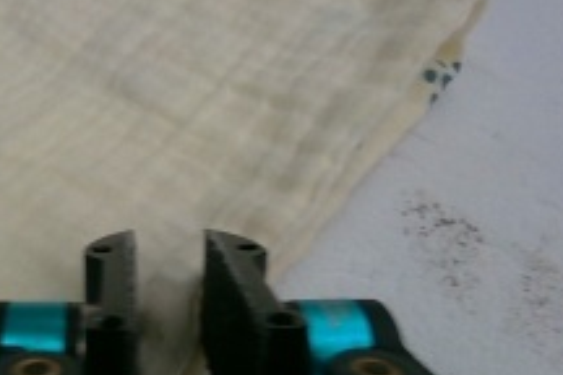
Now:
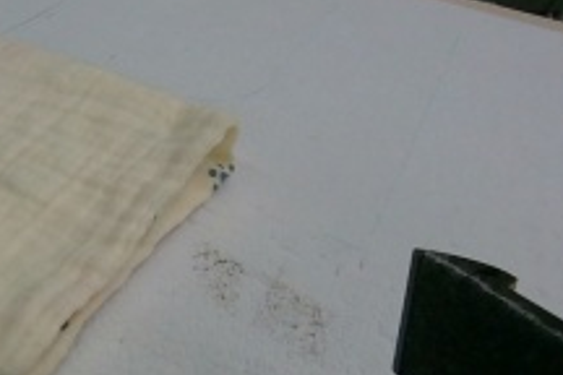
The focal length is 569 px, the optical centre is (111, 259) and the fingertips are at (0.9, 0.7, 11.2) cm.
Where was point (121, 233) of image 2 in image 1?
[304, 171]
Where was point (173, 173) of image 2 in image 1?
[387, 75]
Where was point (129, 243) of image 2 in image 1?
[317, 188]
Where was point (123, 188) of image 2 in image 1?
[304, 99]
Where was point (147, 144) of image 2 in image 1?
[336, 30]
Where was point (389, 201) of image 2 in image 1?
out of view
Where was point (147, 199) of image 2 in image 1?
[345, 117]
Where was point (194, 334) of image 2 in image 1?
[413, 342]
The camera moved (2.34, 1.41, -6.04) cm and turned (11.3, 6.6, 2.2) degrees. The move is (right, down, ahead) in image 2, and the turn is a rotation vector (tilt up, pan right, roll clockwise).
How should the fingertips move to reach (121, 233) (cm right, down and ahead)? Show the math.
Match in image 1: (304, 171)
Lens distortion: small
With the camera's turn undone = (304, 171) rotated by (-11.3, -6.6, -2.2) degrees = (230, 279)
Disparity in x = 230 - 121 = 109 px
Pixels from centre = 230 - 111 = 119 px
Depth = (focal length * move right - pixels from centre * move ahead) / disparity = (569 * 2.34 - 119 * (-6.04)) / 109 = (1331.46 - (-718.76)) / 109 = 2050.22 / 109 = 18.8 cm
Right of the camera = (x - centre x) * depth / focal length = (121 - 111) * 18.8 / 569 = 0.3 cm
Down from the camera = (y - centre y) * depth / focal length = (233 - 259) * 18.8 / 569 = -0.9 cm
From the fingertips = (right, down, depth) - fingertips = (0.3, -0.9, 18.8) - (0.9, 0.7, 11.2) = (-0.6, -1.6, 7.6) cm
Between the fingers? no
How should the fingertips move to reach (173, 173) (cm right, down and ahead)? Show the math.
Match in image 1: (387, 75)
Lens distortion: small
With the camera's turn undone = (387, 75) rotated by (-11.3, -6.6, -2.2) degrees = (296, 190)
Disparity in x = 296 - 173 = 123 px
Pixels from centre = 296 - 111 = 185 px
Depth = (focal length * move right - pixels from centre * move ahead) / disparity = (569 * 2.34 - 185 * (-6.04)) / 123 = (1331.46 - (-1117.4)) / 123 = 2448.86 / 123 = 19.9 cm
Right of the camera = (x - centre x) * depth / focal length = (173 - 111) * 19.9 / 569 = 2.2 cm
Down from the camera = (y - centre y) * depth / focal length = (173 - 259) * 19.9 / 569 = -3.0 cm
From the fingertips = (right, down, depth) - fingertips = (2.2, -3.0, 19.9) - (0.9, 0.7, 11.2) = (1.3, -3.7, 8.7) cm
Between the fingers? no
